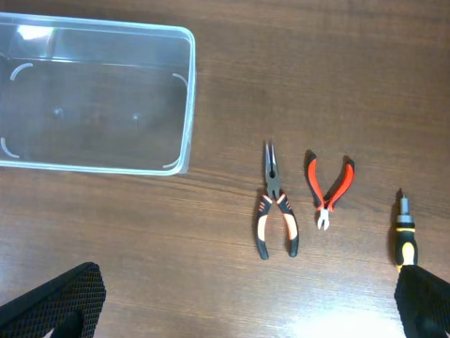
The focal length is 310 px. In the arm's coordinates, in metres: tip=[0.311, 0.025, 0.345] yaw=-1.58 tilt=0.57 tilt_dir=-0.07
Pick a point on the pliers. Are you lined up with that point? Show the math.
Pliers: pixel (276, 193)
Spot straight below the gripper: (239, 225)
Offset right in the image ≈ 0.053 m
Offset up in the image ≈ 0.046 m
Image right, in the arm's axes = (cos(yaw), sin(yaw)) = (cos(-1.58), sin(-1.58)) = (-0.009, -1.000)
Image up, in the arm's axes = (-sin(yaw), cos(yaw)) = (1.000, -0.009)
Move = offset right × image right + offset up × image up = 0.053 × (-0.009, -1.000) + 0.046 × (1.000, -0.009) = (0.046, -0.053) m
New position = tip + move = (0.311, 0.025) + (0.046, -0.053) = (0.357, -0.028) m
Length of the move = √(0.046² + (-0.053)²) = 0.070 m
Lined up (within 0.02 m)? 0.070 ≥ 0.02, so no
